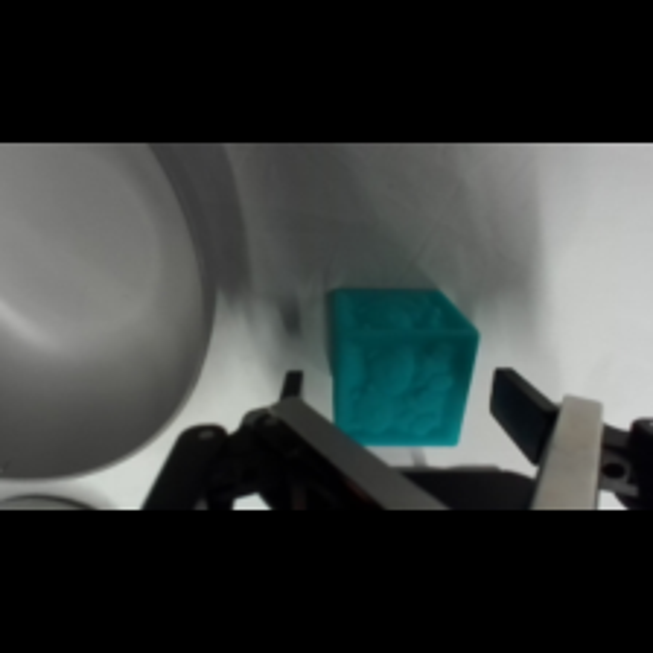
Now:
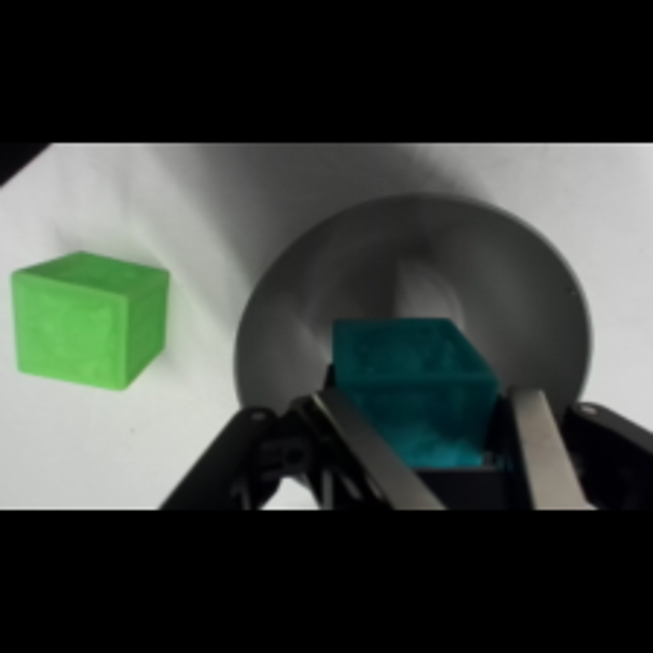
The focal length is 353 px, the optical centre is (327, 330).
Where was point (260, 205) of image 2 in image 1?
out of view
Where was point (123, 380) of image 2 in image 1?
out of view
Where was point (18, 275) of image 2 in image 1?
out of view
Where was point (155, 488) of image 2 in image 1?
out of view
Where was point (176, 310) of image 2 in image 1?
out of view
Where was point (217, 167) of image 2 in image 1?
out of view
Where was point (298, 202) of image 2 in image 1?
out of view
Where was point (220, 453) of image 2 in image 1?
on the gripper
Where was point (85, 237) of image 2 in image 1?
out of view
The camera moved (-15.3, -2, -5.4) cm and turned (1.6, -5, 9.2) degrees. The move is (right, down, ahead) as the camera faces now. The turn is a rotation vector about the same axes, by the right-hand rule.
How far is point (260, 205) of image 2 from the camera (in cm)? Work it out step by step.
In image 1: out of view, so can't triangulate
Estimated depth ≈ 20.5 cm
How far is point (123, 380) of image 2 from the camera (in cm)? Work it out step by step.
In image 1: out of view, so can't triangulate
Estimated depth ≈ 19.1 cm
